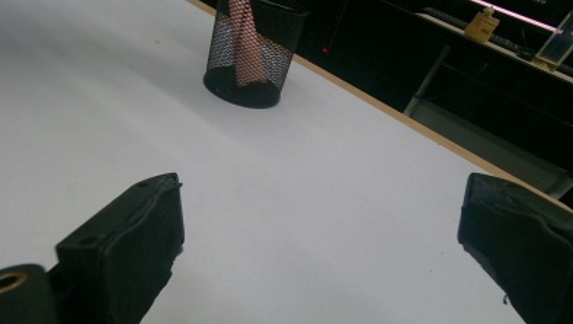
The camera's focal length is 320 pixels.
1. What's the distance to pixel (92, 122) from the camera position?
22.4 cm
2. Which has the lower depth value, the cup located at (256, 50) or pixel (566, 305)?
pixel (566, 305)
3. Which one is farther, camera-wise: pixel (486, 196) or pixel (224, 25)?
pixel (224, 25)
4. Is pixel (195, 114) or pixel (403, 320) the nearer one?
pixel (403, 320)
5. Is pixel (550, 118) nearer than 60 cm to the camera or not? True or false?
false
6. What is the direct line distance between pixel (550, 118) and the cup located at (256, 50)?
162.6 cm
